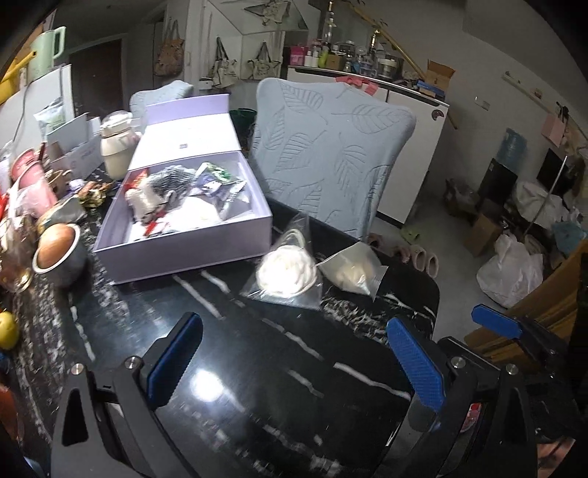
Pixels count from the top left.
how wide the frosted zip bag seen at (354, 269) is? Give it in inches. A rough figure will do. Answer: Around 2 in.
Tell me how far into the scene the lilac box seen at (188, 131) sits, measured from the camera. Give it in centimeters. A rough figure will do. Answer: Around 42 cm.
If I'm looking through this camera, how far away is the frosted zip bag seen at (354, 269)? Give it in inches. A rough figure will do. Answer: Around 9 in.
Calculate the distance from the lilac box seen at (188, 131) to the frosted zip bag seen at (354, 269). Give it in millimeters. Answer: Around 456 mm.
